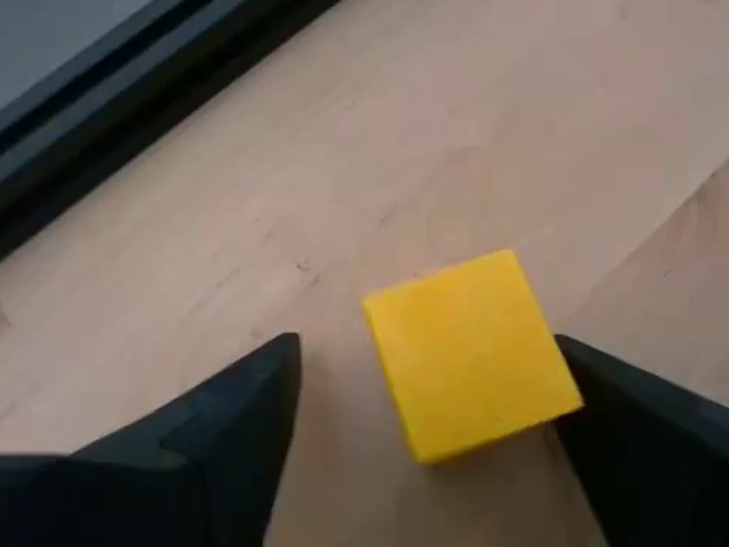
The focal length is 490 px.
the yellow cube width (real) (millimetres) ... 28
